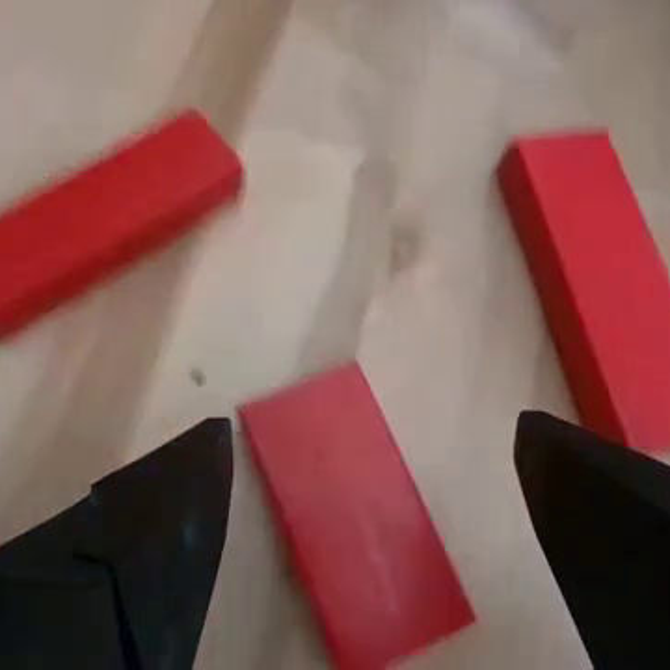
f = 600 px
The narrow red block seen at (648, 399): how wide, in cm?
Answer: 3.1 centimetres
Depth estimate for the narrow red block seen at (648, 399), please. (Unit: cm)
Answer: 13.3 centimetres
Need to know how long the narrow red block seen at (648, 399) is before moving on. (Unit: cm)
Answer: 8.6 centimetres
